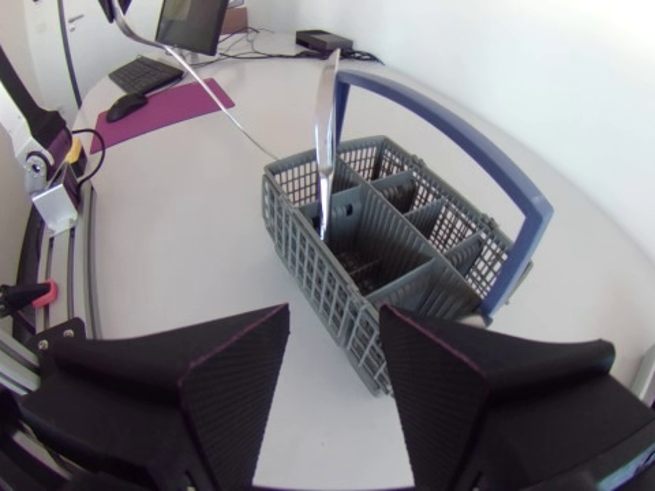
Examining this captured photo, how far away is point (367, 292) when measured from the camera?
312mm

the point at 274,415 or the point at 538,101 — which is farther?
the point at 538,101

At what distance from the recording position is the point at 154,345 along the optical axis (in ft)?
0.218

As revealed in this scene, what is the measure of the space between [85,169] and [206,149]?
27.1cm

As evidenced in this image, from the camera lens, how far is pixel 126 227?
1.242 feet

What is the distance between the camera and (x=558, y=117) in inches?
20.31

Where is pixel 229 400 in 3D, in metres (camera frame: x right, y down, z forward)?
(-0.027, 0.043, 0.076)

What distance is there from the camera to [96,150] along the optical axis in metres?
0.503

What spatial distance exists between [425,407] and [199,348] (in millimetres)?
64

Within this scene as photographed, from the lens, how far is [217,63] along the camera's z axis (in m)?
0.865

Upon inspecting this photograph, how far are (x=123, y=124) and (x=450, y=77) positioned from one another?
0.867 meters

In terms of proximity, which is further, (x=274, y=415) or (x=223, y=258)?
(x=223, y=258)

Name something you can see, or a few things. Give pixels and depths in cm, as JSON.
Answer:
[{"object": "basket", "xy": [392, 232], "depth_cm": 26.8}]

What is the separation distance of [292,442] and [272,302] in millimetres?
149

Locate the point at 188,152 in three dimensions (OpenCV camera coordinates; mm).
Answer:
(-251, -165, 502)

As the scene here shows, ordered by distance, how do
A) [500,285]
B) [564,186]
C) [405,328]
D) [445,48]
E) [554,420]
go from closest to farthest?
[554,420] → [405,328] → [500,285] → [564,186] → [445,48]

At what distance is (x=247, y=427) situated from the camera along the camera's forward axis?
0.089 meters

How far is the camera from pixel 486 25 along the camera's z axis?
0.556 metres
